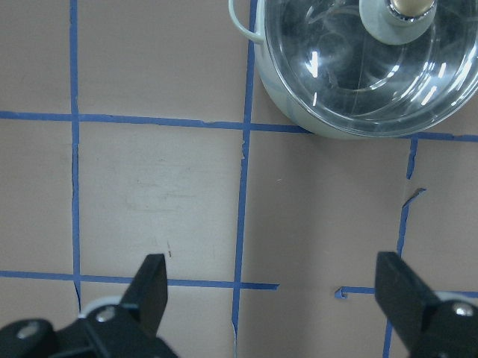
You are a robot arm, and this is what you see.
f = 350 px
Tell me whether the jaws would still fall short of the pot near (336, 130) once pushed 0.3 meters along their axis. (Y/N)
N.
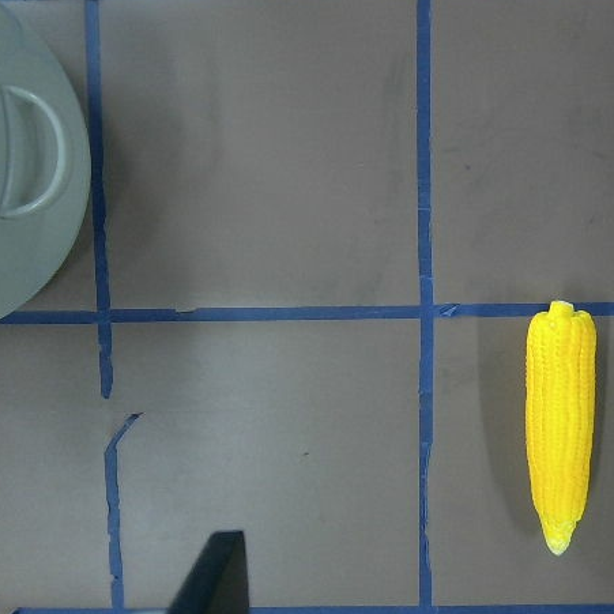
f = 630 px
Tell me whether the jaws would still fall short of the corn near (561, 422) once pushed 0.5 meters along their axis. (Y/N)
N.
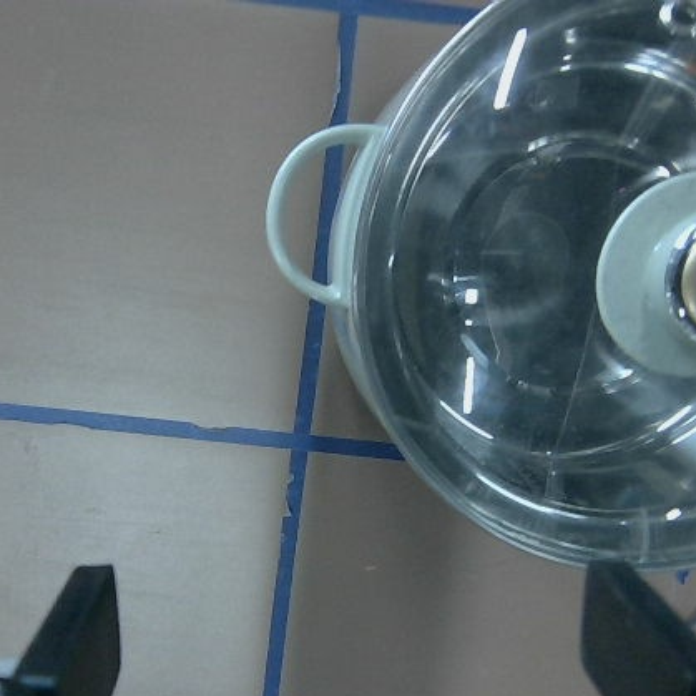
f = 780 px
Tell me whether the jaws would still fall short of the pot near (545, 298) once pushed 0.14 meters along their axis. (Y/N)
Y.
